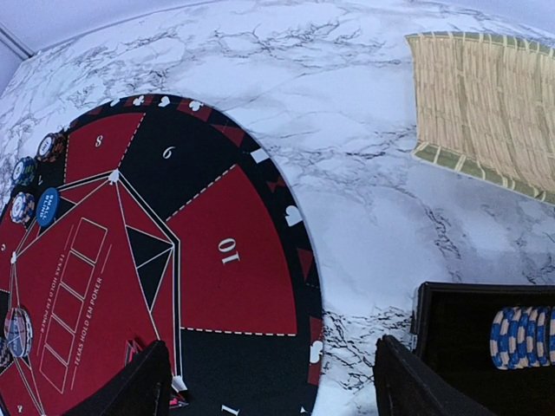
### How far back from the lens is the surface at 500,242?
approximately 170 millimeters

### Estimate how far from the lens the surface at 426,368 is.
approximately 68 millimeters

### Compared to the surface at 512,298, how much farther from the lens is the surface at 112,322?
approximately 89 millimeters

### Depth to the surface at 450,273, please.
approximately 175 millimeters

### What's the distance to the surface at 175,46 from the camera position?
approximately 327 millimeters

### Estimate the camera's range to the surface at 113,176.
approximately 276 millimeters

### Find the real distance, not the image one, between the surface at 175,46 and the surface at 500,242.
approximately 396 millimeters

